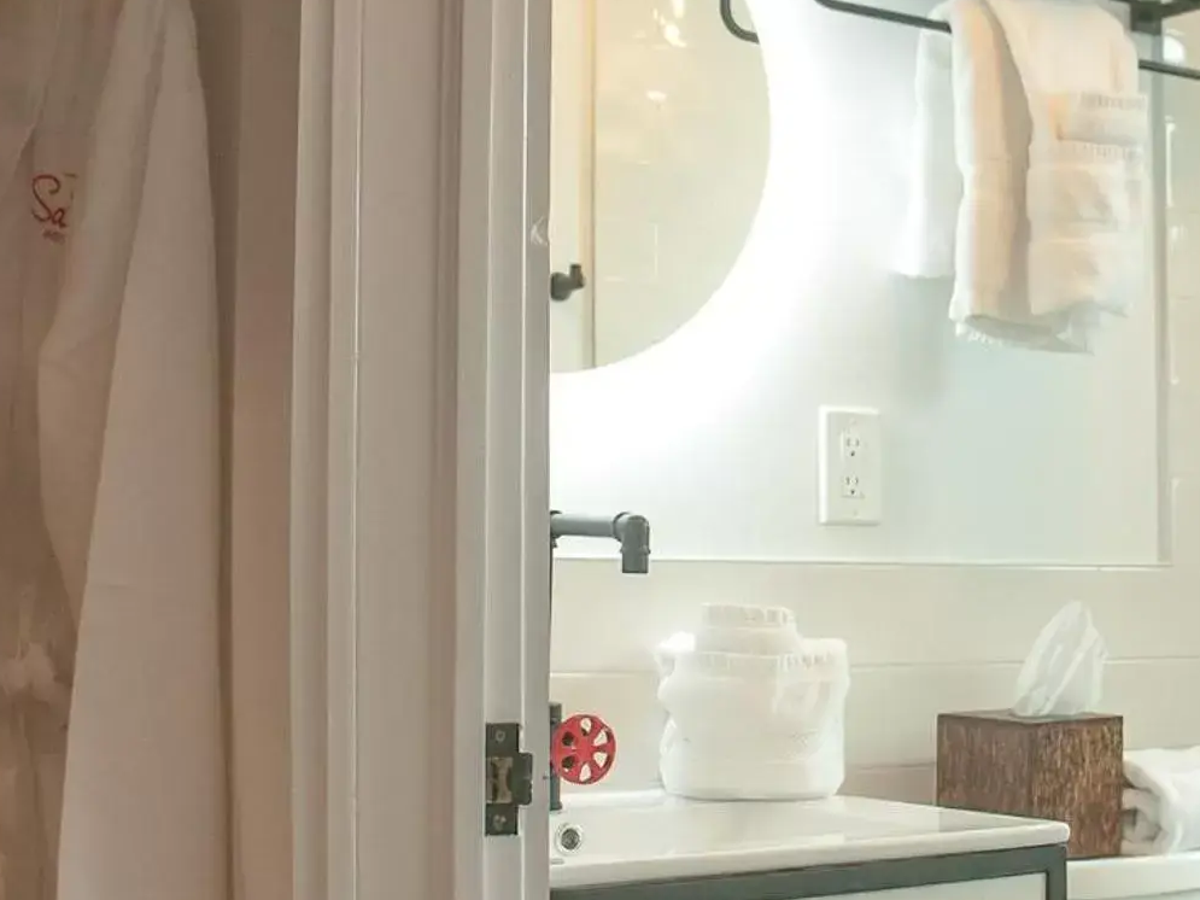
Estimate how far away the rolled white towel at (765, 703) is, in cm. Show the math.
Edges: (752, 606), (752, 802)
True size ≈ 20.2 cm
Apparent size = 802 - 606 = 196 px
Focal length ≈ 1960 px
Depth = focal length * true size / apparent size = 1960 * 20.2 / 196 = 202.0 cm
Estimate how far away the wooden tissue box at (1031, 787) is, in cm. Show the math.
Edges: (935, 785), (1124, 785)
True size ≈ 20.9 cm
Apparent size = 1124 - 935 = 189 px
Depth = focal length * true size / apparent size = 1960 * 20.9 / 189 = 216.7 cm
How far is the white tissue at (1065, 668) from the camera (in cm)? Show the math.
Edges: (1070, 603), (1070, 718)
True size ≈ 13.1 cm
Apparent size = 718 - 603 = 115 px
Depth = focal length * true size / apparent size = 1960 * 13.1 / 115 = 223.3 cm
